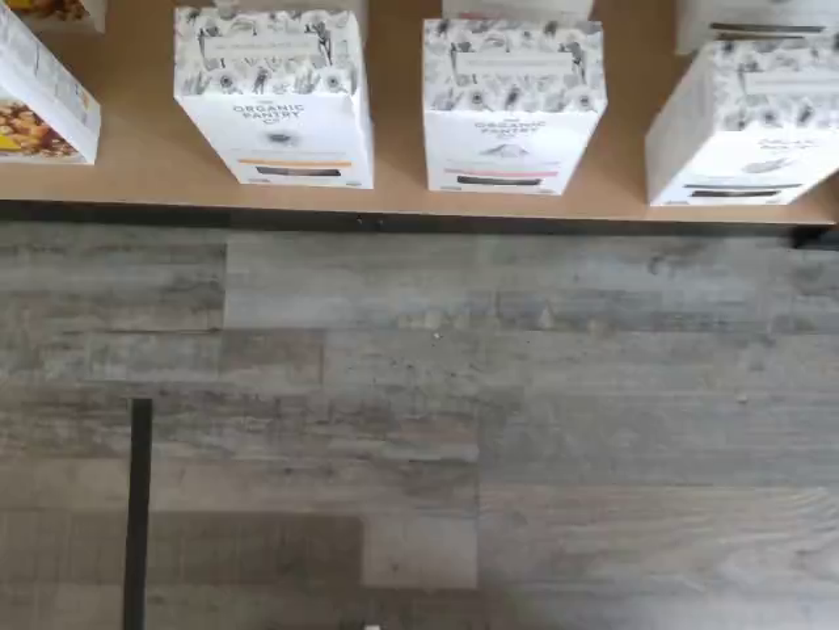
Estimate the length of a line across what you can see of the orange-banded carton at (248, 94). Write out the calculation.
Physical size ≈ 12.7 cm
Endpoints: (175, 94), (365, 94)
Size in the image = 365 - 175 = 190 px
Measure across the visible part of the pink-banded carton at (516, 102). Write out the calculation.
Physical size ≈ 12.1 cm
Endpoints: (424, 99), (606, 106)
Size in the image = √((606 - 424)² + (106 - 99)²) = 182 px
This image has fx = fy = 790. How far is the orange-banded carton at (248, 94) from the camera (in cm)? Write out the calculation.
Depth = focal length · physical size / size in the image = 790 · 12.7 / 190 = 52.8 cm
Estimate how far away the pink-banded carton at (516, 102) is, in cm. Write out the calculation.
Depth = focal length · physical size / size in the image = 790 · 12.1 / 182 = 52.5 cm
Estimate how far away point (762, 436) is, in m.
0.739
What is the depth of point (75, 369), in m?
0.759
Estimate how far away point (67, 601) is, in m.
0.727
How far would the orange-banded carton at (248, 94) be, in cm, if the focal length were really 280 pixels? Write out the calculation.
Depth = focal length · physical size / size in the image = 280 · 12.7 / 190 = 18.7 cm
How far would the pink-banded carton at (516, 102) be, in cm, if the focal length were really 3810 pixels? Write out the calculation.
Depth = focal length · physical size / size in the image = 3810 · 12.1 / 182 = 253.3 cm
